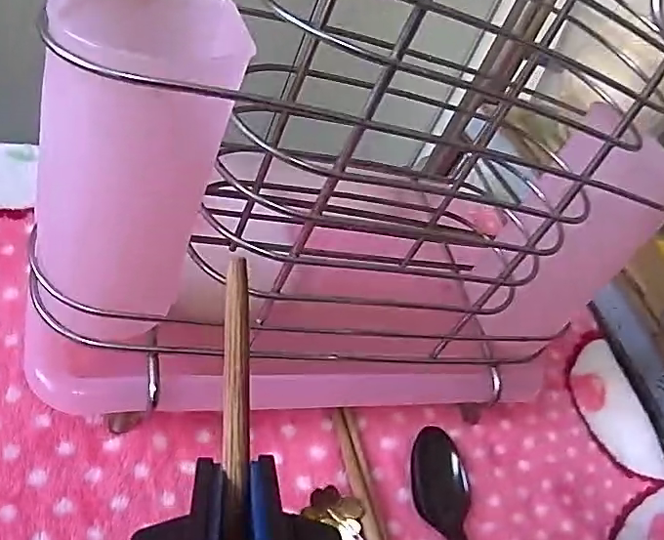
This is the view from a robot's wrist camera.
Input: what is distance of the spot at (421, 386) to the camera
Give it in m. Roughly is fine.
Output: Measured from the camera, the spot at (421, 386) is 0.28 metres away.
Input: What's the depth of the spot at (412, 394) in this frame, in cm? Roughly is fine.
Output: From where the picture was taken, the spot at (412, 394) is about 28 centimetres away.
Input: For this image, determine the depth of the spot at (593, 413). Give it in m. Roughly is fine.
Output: The spot at (593, 413) lies at roughly 0.37 metres from the camera.
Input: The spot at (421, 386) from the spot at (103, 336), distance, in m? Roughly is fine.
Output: A string stretched from the spot at (421, 386) to the spot at (103, 336) would measure 0.15 metres.
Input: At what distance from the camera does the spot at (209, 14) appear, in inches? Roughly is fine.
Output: In camera coordinates, the spot at (209, 14) has a depth of 7 inches.
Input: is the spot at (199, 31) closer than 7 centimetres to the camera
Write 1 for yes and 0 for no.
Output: 0
